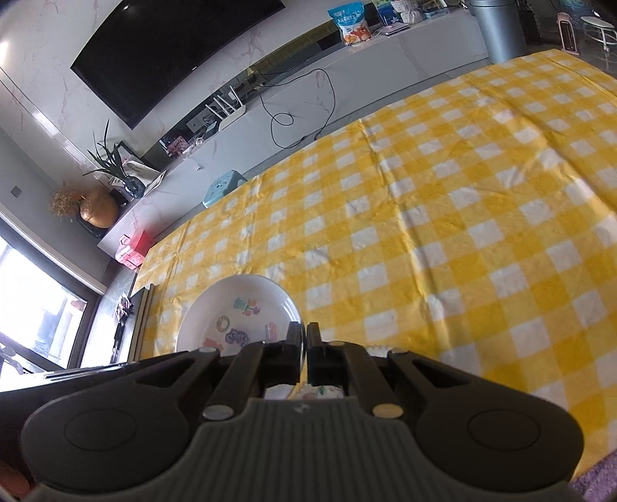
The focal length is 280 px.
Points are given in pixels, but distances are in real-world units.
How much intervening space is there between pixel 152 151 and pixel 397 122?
193.3 cm

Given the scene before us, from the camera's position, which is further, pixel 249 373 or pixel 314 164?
pixel 314 164

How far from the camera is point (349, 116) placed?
1385 millimetres

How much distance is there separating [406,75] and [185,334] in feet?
5.131

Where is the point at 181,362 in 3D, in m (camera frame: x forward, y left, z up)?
(0.080, 0.038, -0.032)

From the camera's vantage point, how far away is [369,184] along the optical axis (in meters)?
0.371

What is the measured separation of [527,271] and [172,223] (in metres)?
2.055

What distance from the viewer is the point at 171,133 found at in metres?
1.687

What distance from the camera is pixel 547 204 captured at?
0.209 metres

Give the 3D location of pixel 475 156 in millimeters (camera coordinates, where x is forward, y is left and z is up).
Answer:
(294, -211, 127)

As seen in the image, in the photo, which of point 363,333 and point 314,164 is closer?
point 363,333

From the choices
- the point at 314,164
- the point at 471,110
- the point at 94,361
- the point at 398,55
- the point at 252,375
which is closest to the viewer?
the point at 252,375

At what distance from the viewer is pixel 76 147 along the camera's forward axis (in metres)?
1.556

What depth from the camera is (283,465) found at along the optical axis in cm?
4.1

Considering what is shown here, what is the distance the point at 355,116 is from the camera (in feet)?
4.429

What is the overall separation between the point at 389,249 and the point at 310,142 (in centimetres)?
129.4

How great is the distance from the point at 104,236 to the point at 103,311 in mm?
625

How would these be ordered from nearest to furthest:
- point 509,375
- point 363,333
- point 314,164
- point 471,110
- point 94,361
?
1. point 509,375
2. point 363,333
3. point 471,110
4. point 314,164
5. point 94,361

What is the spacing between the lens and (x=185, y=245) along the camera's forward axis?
1.928ft

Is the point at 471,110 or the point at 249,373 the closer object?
the point at 249,373

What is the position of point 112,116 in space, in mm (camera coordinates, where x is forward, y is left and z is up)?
(1449, 1286, 966)

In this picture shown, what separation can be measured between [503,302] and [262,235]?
1.119ft

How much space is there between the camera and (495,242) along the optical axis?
22.8 cm
